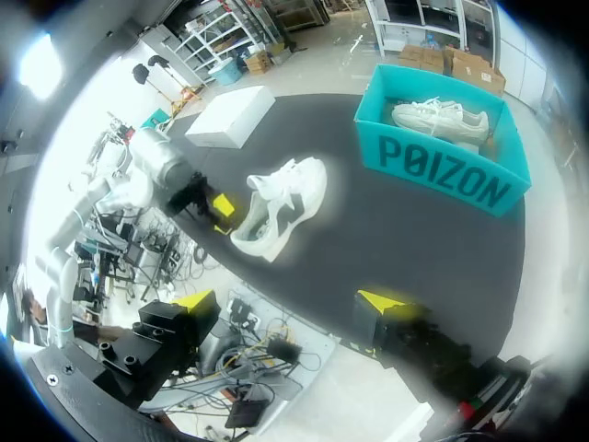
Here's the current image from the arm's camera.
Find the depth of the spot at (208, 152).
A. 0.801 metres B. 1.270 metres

A.

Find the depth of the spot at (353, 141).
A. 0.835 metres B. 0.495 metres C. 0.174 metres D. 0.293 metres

B.

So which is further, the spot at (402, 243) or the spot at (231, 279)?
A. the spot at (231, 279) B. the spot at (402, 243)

A.

